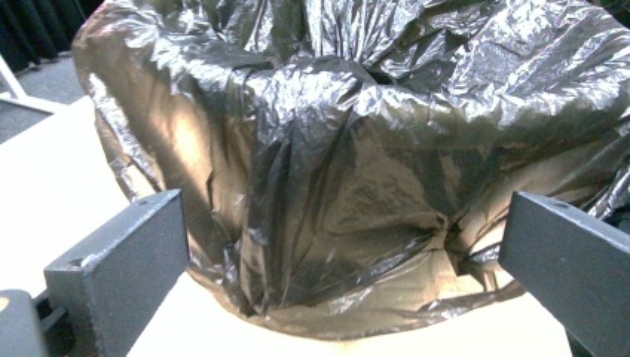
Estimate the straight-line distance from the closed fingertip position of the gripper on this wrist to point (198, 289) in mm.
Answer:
193

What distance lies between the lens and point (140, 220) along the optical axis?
0.07 metres

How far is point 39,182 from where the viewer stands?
34.1cm

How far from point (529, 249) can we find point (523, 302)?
0.22 m

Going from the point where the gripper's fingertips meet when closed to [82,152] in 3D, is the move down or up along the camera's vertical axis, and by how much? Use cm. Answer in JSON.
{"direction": "up", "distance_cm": 3.9}

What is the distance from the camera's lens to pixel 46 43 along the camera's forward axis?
198.9 centimetres

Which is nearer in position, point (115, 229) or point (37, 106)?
point (115, 229)

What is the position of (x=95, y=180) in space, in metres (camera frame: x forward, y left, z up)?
(0.345, 0.236, -0.002)

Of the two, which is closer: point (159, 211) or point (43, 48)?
point (159, 211)

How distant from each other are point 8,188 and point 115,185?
10.8 cm

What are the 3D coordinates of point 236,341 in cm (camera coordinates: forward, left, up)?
(22.9, 5.6, -11.6)

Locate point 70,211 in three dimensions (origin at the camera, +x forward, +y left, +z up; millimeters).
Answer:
(312, 239, -32)

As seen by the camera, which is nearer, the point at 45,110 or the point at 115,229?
the point at 115,229

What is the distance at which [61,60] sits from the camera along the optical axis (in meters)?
2.08

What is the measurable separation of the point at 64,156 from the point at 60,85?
194.9 centimetres

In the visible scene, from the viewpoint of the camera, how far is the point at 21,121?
1.57 m

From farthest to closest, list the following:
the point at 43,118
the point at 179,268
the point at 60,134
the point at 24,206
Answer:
the point at 43,118 → the point at 60,134 → the point at 24,206 → the point at 179,268

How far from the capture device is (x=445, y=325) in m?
0.24

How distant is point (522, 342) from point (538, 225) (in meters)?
0.21

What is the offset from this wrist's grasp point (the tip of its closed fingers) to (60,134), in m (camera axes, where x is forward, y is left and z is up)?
(0.291, 0.332, 0.063)

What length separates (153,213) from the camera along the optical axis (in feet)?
0.24

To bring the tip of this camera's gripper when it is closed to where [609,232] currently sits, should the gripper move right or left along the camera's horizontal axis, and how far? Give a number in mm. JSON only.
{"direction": "right", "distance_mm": 49}

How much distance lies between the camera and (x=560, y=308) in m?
0.07

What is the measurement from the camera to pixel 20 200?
32.1cm

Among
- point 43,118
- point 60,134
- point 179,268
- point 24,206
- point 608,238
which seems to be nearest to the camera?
point 608,238

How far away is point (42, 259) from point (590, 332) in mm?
357
